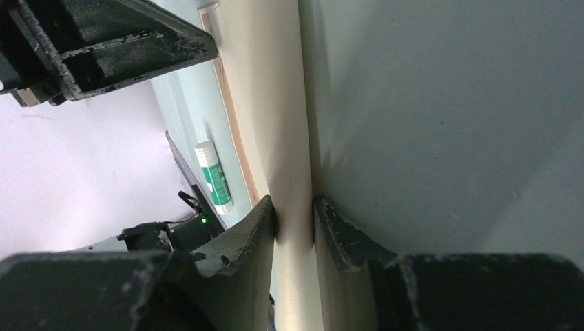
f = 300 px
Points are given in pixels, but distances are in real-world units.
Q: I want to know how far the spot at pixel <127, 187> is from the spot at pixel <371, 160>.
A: 75.9 cm
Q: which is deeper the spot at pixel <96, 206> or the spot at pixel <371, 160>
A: the spot at pixel <96, 206>
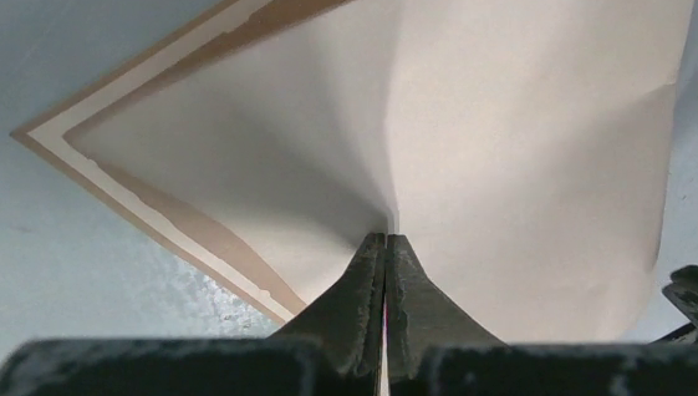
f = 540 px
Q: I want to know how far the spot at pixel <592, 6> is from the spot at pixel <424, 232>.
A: 7.6 cm
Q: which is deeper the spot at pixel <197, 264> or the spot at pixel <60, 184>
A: the spot at pixel <197, 264>
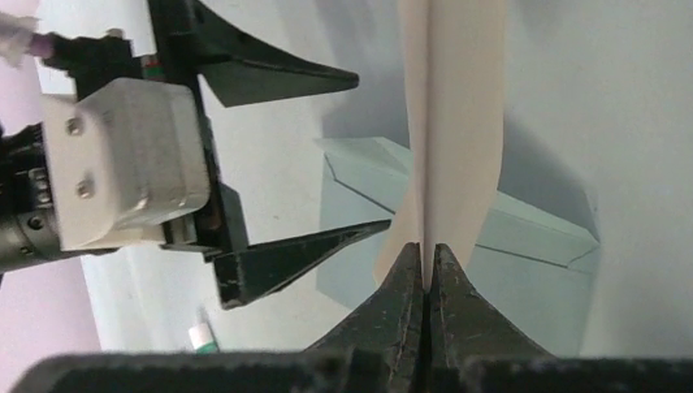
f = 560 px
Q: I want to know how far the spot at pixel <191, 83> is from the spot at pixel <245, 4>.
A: 24.0 cm
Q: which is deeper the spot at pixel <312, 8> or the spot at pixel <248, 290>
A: the spot at pixel <312, 8>
